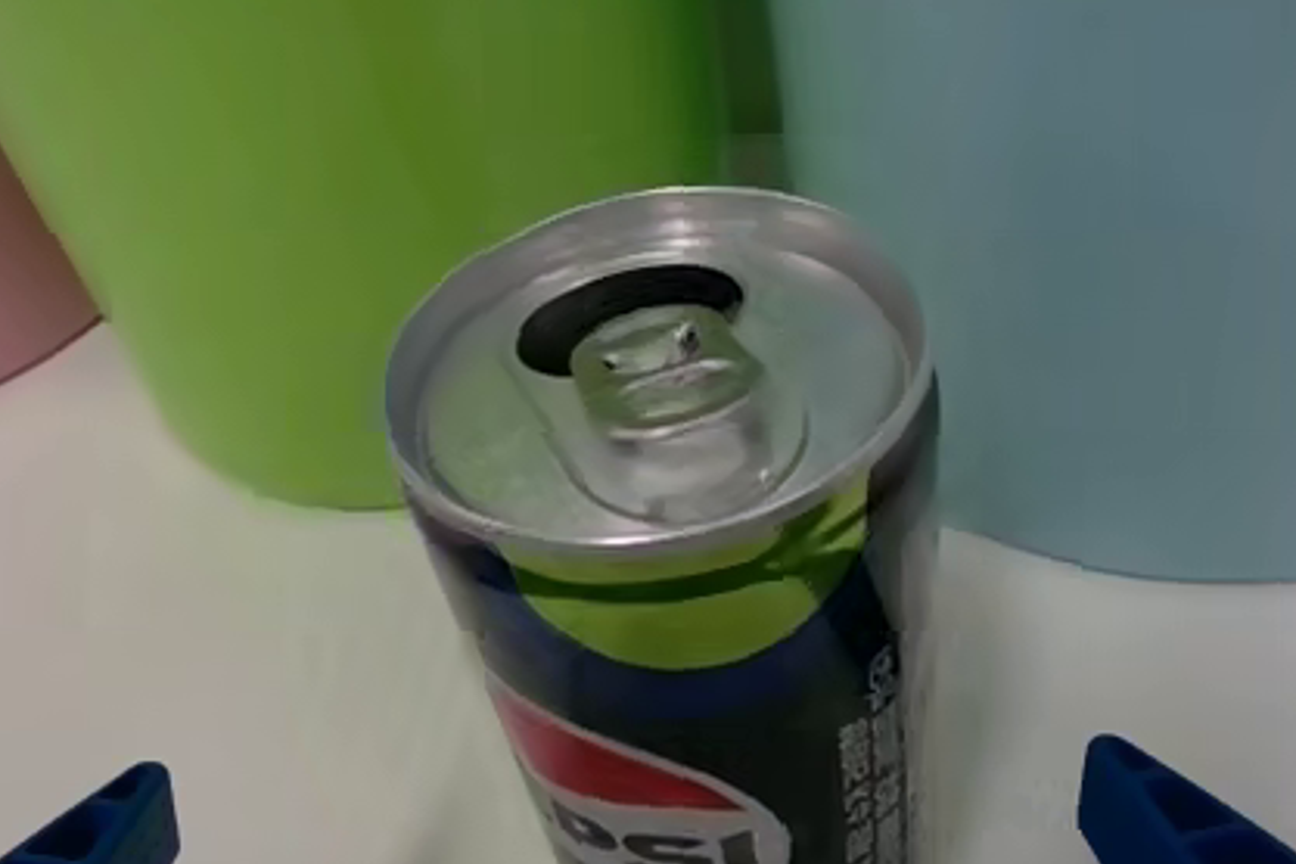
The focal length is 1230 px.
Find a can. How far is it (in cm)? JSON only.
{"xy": [688, 517], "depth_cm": 9.8}
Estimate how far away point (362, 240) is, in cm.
21.9
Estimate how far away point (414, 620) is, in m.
0.235
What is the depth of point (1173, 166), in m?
0.161
